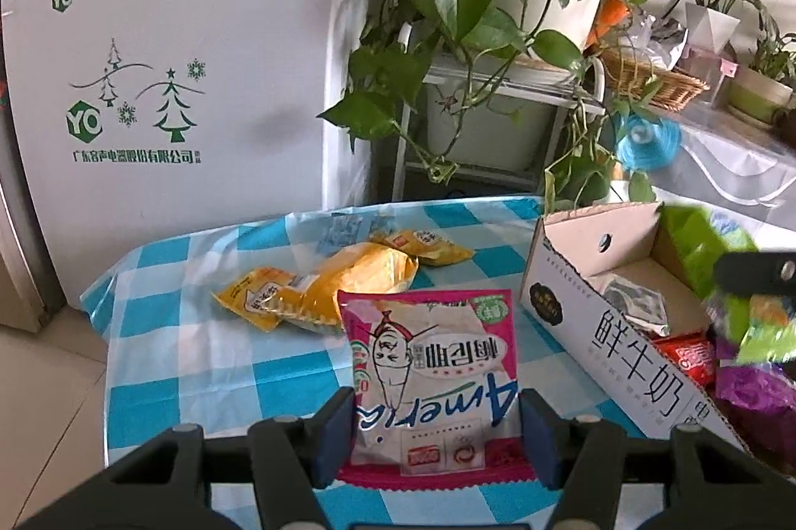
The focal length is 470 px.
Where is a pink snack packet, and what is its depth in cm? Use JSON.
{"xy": [435, 390], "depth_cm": 13.1}
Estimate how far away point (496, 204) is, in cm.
59.8
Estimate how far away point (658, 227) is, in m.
0.465
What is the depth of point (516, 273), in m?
0.458
